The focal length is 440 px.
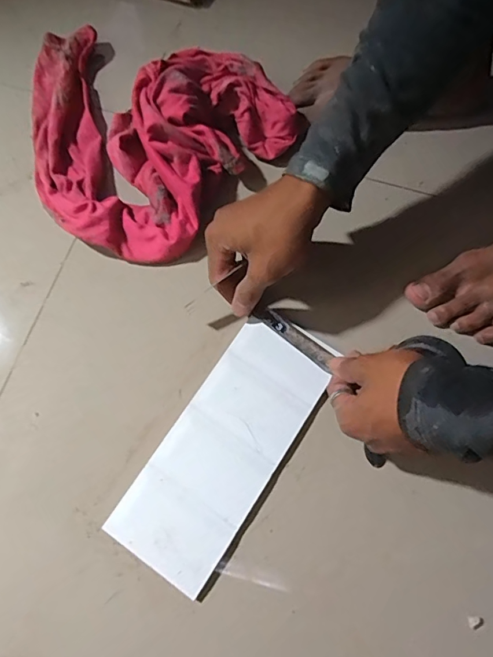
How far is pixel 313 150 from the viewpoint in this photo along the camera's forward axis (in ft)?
1.119

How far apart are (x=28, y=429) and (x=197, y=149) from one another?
323 mm

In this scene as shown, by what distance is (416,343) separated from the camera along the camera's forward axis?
36.2 centimetres

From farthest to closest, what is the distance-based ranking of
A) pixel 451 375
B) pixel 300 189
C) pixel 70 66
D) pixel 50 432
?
pixel 70 66, pixel 50 432, pixel 300 189, pixel 451 375

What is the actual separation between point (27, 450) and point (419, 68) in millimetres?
457

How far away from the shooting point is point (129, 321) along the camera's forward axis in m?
0.453

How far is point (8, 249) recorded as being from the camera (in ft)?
1.499

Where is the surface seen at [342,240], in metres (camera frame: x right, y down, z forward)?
(0.105, -0.096, 0.476)

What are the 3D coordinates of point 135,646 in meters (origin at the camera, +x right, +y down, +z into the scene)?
(-0.090, 0.256, 0.360)

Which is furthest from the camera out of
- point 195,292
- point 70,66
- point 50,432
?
point 70,66

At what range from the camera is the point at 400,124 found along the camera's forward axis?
35.2 centimetres

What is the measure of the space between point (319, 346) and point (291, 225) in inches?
5.22

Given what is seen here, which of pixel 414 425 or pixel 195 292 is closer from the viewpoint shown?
pixel 414 425

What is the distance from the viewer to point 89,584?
1.214ft

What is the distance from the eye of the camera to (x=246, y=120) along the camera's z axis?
0.476 metres

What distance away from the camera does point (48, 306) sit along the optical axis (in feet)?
1.463

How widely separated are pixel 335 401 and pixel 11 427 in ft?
0.980

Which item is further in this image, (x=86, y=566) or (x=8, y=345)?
(x=8, y=345)

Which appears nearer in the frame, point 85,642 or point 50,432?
point 85,642

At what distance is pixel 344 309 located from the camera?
0.455 m

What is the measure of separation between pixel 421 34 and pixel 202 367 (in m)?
0.325

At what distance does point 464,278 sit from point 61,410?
41.4 cm

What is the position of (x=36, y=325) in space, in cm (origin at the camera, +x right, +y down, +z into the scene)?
(-21.3, -0.4, 44.0)
